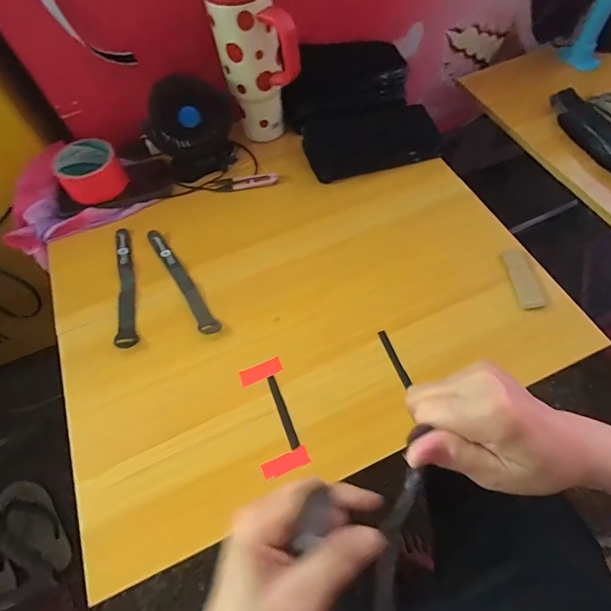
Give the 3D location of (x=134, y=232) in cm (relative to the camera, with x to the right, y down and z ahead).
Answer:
(-24.7, -10.7, 57.7)

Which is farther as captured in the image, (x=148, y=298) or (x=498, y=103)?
(x=498, y=103)

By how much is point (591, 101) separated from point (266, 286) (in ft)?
2.15

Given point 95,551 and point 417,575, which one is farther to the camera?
point 417,575

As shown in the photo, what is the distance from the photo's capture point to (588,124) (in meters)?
0.64

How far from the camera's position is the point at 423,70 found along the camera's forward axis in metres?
0.78

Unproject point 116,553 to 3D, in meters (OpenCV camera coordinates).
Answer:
(-0.185, 0.242, 0.398)

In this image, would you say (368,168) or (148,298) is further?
(368,168)

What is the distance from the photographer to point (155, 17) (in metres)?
0.53

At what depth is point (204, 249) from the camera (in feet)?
1.81

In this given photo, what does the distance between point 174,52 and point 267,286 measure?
1.230ft

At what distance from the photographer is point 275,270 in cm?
53.4

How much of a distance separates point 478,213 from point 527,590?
44.2 centimetres

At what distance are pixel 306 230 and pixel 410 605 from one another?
47.9 cm

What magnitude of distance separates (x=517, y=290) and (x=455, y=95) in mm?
511

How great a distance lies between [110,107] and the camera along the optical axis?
605mm

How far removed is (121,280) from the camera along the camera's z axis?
1.769 ft

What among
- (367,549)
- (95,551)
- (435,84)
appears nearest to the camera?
(367,549)

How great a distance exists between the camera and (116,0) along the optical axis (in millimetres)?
499

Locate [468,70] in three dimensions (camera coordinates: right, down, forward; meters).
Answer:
(0.329, -0.477, 0.779)

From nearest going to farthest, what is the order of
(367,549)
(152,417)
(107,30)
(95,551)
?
(367,549), (95,551), (152,417), (107,30)

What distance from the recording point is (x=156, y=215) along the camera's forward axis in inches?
23.15

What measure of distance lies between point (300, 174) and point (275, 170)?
0.04m
